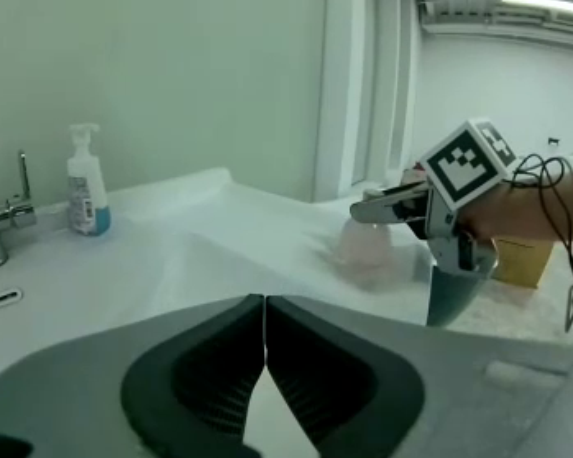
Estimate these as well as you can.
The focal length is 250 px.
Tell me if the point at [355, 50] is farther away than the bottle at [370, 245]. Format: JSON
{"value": true}
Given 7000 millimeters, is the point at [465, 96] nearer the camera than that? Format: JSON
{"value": true}
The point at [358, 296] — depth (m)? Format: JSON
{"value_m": 0.304}
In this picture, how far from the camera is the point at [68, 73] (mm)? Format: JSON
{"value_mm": 327}
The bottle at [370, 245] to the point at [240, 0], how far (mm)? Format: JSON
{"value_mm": 839}
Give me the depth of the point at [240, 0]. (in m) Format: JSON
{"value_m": 0.586}
